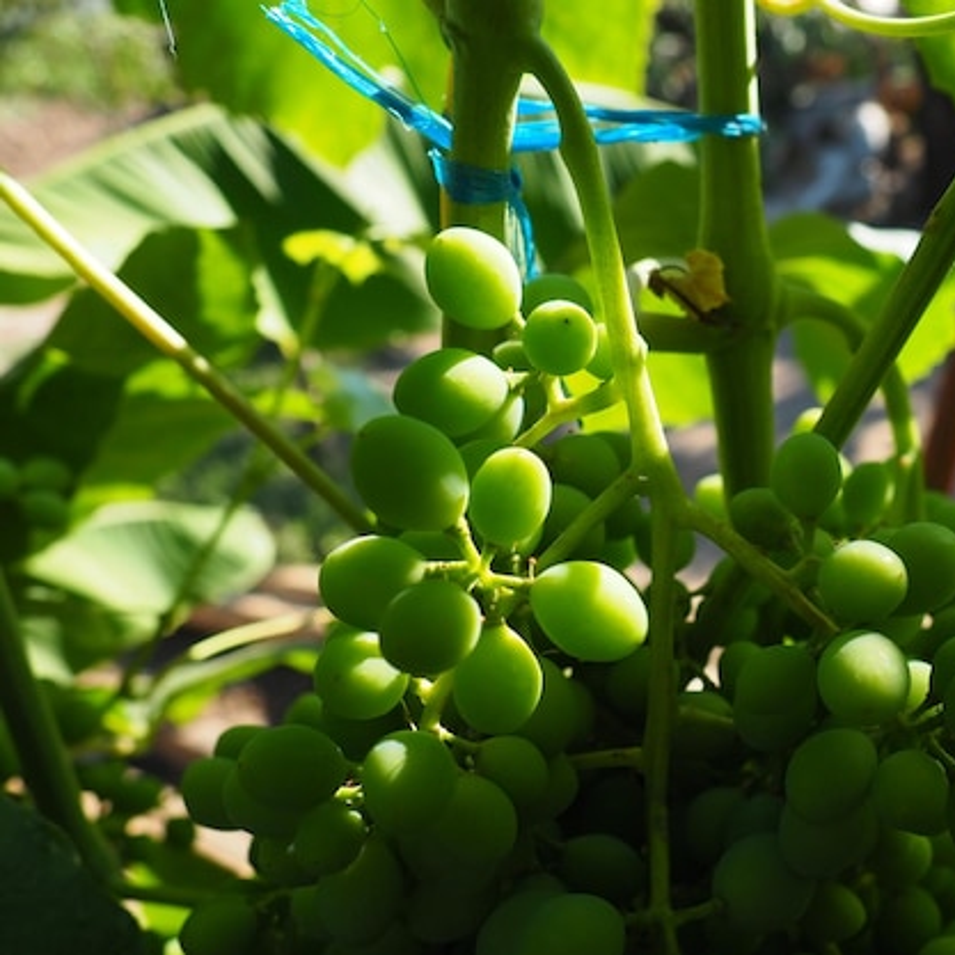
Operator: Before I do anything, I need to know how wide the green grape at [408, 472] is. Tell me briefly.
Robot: 1.4 centimetres
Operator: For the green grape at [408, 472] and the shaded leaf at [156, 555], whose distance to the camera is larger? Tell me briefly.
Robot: That's the shaded leaf.
